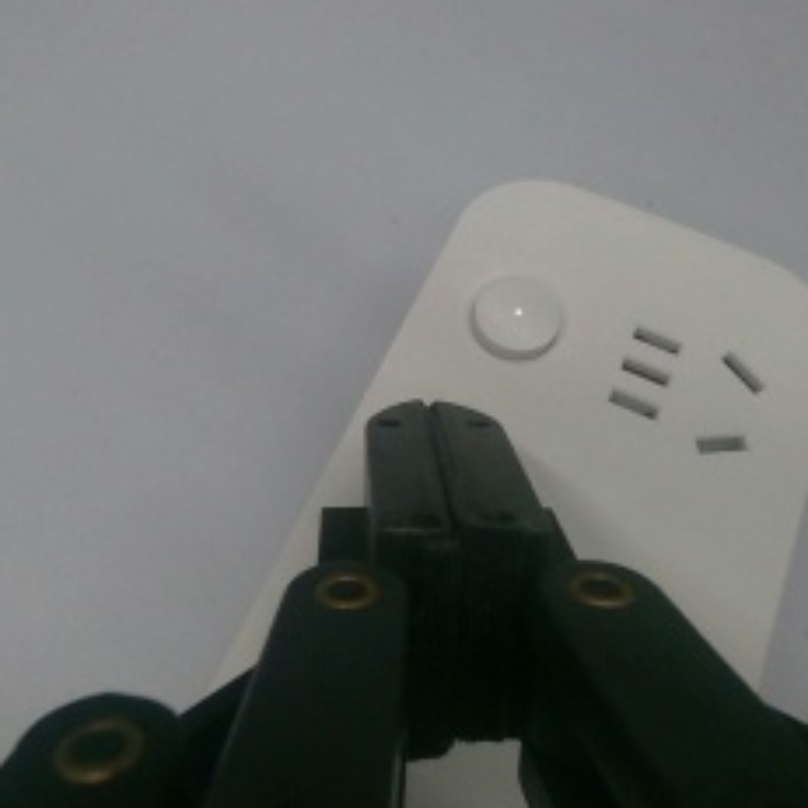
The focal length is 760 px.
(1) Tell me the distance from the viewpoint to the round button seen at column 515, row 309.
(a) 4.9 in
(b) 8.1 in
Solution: a
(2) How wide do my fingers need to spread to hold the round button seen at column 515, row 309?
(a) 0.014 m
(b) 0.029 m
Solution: a
